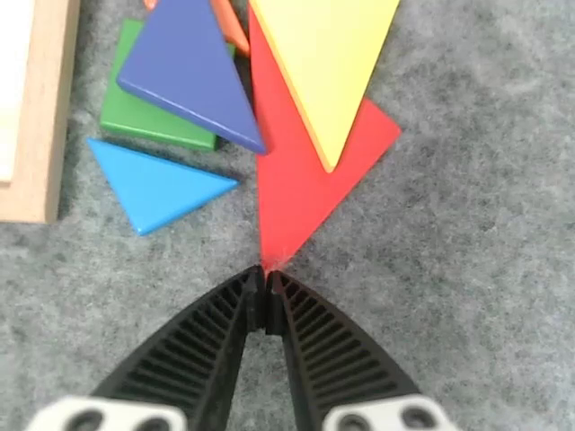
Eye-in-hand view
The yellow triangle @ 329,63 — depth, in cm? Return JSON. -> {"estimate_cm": 13.0}
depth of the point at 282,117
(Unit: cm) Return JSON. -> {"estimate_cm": 13.3}
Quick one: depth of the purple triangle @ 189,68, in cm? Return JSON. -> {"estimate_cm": 12.2}
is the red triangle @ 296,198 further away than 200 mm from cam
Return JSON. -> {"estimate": false}
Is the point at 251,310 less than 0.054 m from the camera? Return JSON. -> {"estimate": false}
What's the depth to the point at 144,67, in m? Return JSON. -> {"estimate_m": 0.120}
